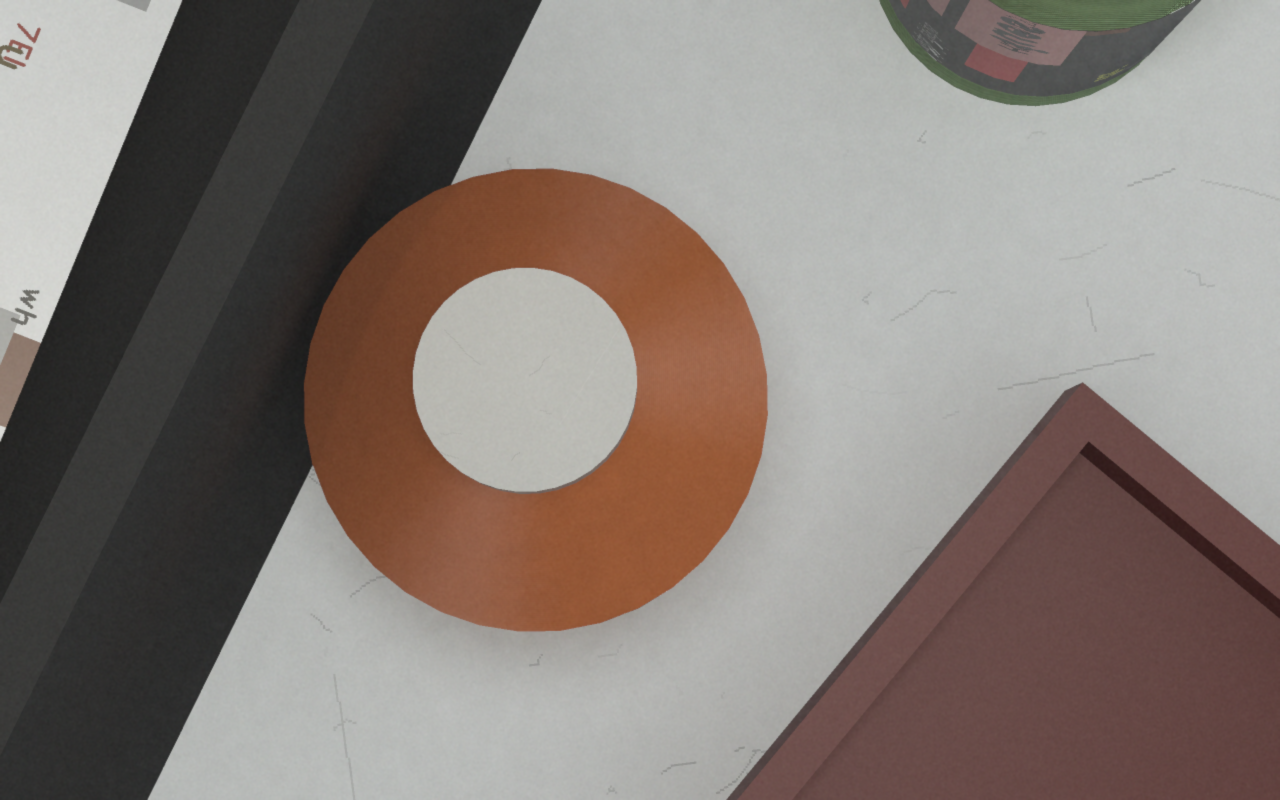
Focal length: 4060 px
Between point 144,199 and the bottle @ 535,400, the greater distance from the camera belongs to point 144,199.
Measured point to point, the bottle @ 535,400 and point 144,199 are 203mm apart.
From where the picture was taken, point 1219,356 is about 729mm away.
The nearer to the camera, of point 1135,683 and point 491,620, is point 491,620.
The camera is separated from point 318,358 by 596mm.
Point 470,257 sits 577mm from the camera.
